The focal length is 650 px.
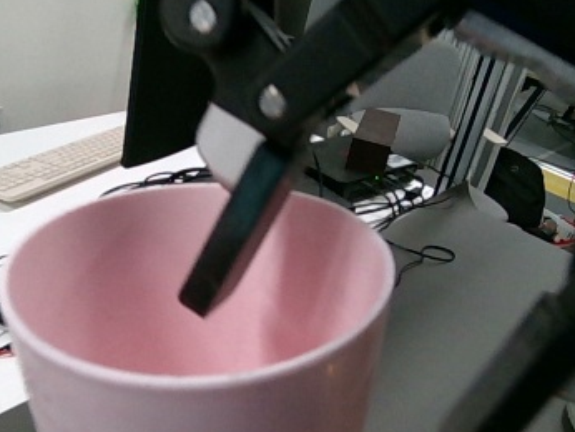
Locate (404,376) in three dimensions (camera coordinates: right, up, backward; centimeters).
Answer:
(15.8, -21.8, -86.7)

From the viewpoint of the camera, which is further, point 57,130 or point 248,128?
point 57,130

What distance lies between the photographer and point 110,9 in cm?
263.8

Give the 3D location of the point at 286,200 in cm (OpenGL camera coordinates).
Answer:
(0.0, 0.3, -13.8)

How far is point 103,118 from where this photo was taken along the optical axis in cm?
150.4

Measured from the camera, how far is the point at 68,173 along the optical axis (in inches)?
47.21

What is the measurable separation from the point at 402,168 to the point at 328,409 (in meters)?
1.341

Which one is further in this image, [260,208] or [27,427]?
[27,427]

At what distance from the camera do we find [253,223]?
0.434 ft

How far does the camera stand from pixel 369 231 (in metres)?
0.126

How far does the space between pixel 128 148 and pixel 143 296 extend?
82.9 cm

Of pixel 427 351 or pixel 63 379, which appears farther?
pixel 427 351

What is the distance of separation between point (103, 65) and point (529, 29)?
277.7cm

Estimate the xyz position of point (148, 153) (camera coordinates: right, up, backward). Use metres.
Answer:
(-0.212, 0.094, -0.985)

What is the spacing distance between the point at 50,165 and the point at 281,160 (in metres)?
1.176

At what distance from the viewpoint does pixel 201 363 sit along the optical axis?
155 mm

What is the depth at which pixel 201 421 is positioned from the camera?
8.5cm

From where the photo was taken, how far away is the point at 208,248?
136 mm

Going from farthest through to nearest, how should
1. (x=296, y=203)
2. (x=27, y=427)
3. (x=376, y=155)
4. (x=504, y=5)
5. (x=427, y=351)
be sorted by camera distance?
1. (x=376, y=155)
2. (x=427, y=351)
3. (x=27, y=427)
4. (x=296, y=203)
5. (x=504, y=5)

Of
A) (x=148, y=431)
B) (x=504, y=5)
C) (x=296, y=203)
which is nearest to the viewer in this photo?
(x=148, y=431)

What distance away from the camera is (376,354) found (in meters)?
0.104

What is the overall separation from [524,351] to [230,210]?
0.254ft
